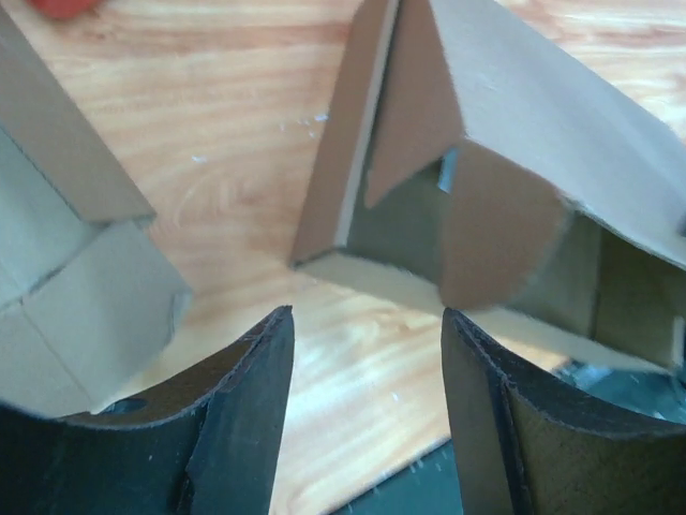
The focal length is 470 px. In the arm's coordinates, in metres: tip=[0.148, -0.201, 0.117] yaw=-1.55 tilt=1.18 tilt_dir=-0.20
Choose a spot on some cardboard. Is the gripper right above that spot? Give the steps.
Cardboard: pixel (506, 188)
Going straight down, the gripper lands at: (269, 336)
Error right in the image ~ 0.046 m
Error up in the image ~ 0.046 m
Image right, in the arm's axes = (cos(yaw), sin(yaw)) = (cos(-1.55), sin(-1.55)) = (0.021, -1.000)
Image up, in the arm's axes = (-sin(yaw), cos(yaw)) = (1.000, 0.021)
Move = error right * image right + error up * image up = 0.046 * (0.021, -1.000) + 0.046 * (1.000, 0.021) = (0.047, -0.045) m
Goal = tip + move = (0.148, -0.201) + (0.047, -0.045) = (0.195, -0.246) m
Length of the move = sqrt(0.047**2 + (-0.045)**2) = 0.065 m
Lined up (within 0.02 m)? 0.065 >= 0.02, so no
